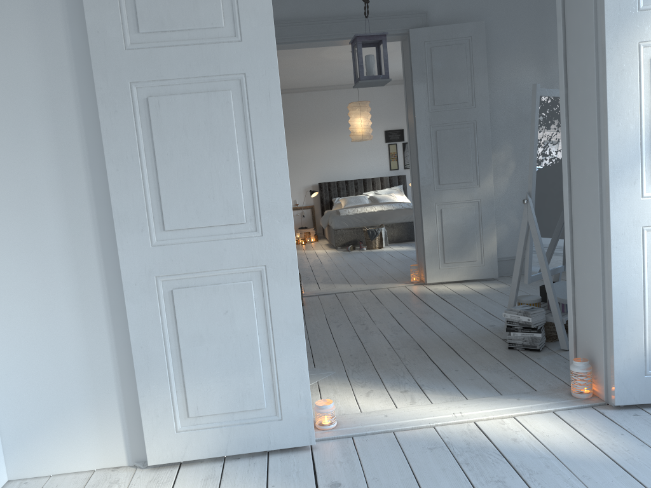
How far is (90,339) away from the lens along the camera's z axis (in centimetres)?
222

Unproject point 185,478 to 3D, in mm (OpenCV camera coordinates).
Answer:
(-533, 853, 2143)

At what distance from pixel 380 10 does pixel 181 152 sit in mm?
3658

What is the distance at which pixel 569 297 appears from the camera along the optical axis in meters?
2.67

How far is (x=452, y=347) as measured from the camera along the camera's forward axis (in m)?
3.40

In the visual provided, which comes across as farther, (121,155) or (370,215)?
(370,215)

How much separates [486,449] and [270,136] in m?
1.44

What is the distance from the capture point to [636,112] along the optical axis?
7.25 ft

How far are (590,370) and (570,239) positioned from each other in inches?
23.5

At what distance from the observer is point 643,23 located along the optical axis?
217cm

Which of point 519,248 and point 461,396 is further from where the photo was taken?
point 519,248

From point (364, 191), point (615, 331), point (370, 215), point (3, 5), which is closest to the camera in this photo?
point (3, 5)

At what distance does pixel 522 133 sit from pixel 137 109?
165 inches

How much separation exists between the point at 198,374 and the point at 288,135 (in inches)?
349

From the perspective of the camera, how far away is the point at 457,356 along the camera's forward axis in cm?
325

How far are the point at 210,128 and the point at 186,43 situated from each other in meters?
0.31

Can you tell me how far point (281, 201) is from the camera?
7.03 feet

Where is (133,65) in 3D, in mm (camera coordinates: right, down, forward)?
(-693, -682, 2038)

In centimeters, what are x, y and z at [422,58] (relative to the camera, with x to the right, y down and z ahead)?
(87, -177, 508)

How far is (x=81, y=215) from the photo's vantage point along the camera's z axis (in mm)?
2156

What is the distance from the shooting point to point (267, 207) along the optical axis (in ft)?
7.02

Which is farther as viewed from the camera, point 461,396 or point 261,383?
point 461,396

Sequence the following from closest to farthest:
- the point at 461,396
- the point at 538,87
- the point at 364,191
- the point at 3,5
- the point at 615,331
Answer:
the point at 3,5
the point at 615,331
the point at 461,396
the point at 538,87
the point at 364,191
